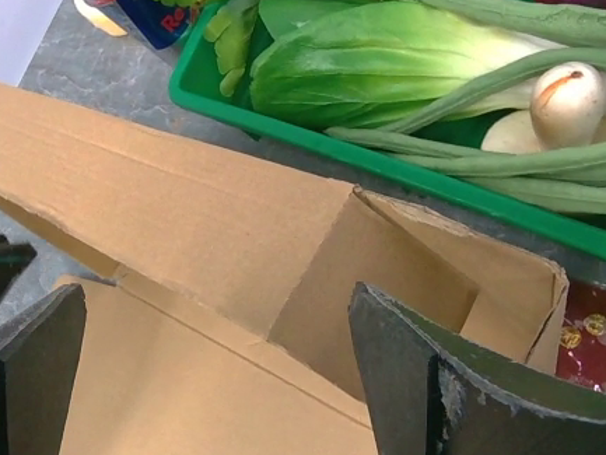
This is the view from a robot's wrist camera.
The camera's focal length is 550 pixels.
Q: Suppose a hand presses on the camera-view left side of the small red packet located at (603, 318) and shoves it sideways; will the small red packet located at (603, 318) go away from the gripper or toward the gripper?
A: away from the gripper
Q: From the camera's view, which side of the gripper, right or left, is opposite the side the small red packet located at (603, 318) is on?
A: left
